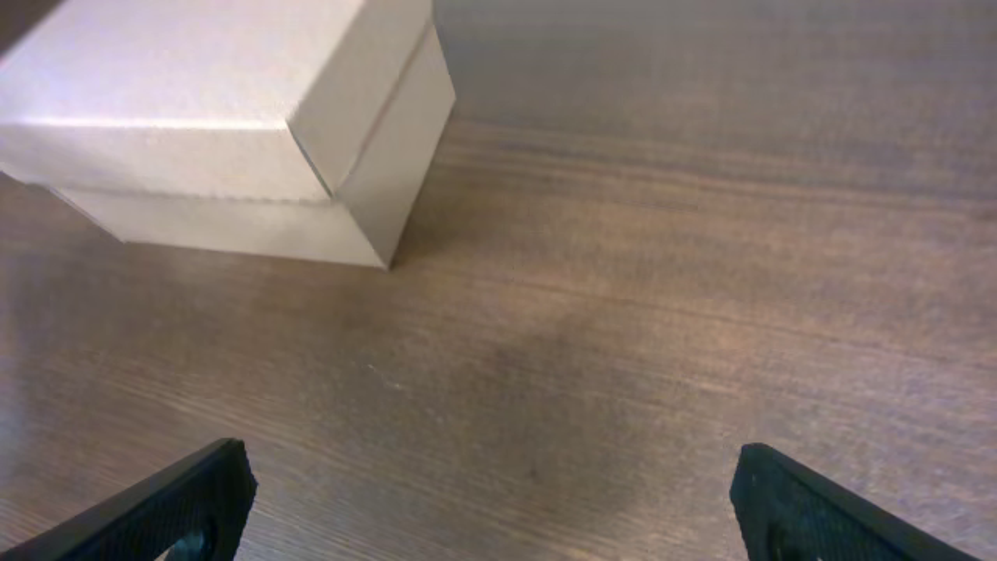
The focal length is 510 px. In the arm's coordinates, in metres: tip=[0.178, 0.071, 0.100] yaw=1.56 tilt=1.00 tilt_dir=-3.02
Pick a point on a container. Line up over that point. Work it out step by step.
Container: at (234, 133)
Where the gripper would land: (550, 529)
Gap right in the picture ≈ -0.103 m
Gap up in the picture ≈ 0.125 m
Picture right, in the arm's axes = (cos(yaw), sin(yaw)) = (cos(1.56), sin(1.56)) = (0.011, 1.000)
Picture up, in the arm's axes = (-sin(yaw), cos(yaw)) = (-1.000, 0.011)
Move = gap right × picture right + gap up × picture up = -0.103 × (0.011, 1.000) + 0.125 × (-1.000, 0.011) = (-0.126, -0.102) m
New position = tip + move = (0.178, 0.071) + (-0.126, -0.102) = (0.052, -0.031) m
Length of the move = √((-0.126)² + (-0.102)²) = 0.162 m
Already lined up (within 0.02 m)? 0.162 ≥ 0.02, so no
